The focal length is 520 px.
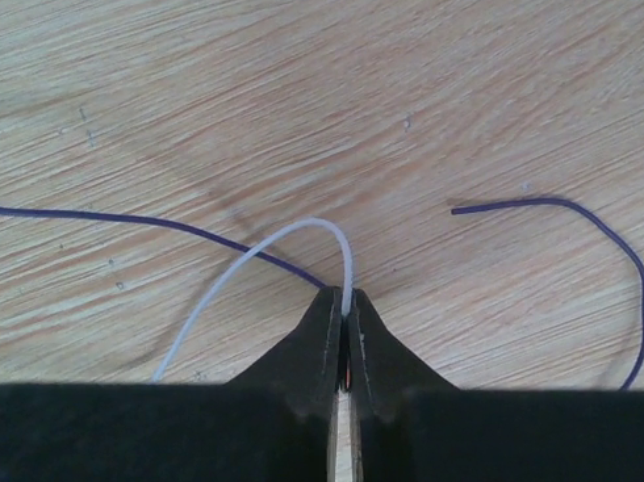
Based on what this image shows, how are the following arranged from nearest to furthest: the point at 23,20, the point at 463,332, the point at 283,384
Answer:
1. the point at 283,384
2. the point at 23,20
3. the point at 463,332

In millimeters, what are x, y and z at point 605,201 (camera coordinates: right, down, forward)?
(87, -12, 154)

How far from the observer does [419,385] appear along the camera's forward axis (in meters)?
0.08

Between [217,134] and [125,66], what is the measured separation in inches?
1.17

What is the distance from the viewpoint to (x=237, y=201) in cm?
15.0

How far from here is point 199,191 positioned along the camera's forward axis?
0.15m

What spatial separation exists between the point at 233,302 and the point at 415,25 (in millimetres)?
96

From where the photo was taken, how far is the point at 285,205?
15.1cm

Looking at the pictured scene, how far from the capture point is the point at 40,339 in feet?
0.52

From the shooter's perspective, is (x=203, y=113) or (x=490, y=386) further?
(x=490, y=386)

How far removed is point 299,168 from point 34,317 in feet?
0.29

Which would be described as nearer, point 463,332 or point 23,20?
point 23,20

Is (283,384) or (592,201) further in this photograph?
(592,201)

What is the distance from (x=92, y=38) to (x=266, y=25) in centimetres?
4.6

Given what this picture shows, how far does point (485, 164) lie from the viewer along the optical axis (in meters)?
0.15

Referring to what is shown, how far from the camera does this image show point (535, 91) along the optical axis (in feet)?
0.48

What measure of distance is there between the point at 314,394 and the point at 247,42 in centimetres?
10.4

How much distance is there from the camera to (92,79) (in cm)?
14.2

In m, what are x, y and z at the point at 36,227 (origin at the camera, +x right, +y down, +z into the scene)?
(-0.082, -0.004, 0.150)

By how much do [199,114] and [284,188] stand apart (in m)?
0.03

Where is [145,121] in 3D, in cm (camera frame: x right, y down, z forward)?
(-5.0, -3.3, 14.4)

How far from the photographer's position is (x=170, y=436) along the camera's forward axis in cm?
3.2

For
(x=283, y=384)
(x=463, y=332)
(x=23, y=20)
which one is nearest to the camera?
(x=283, y=384)
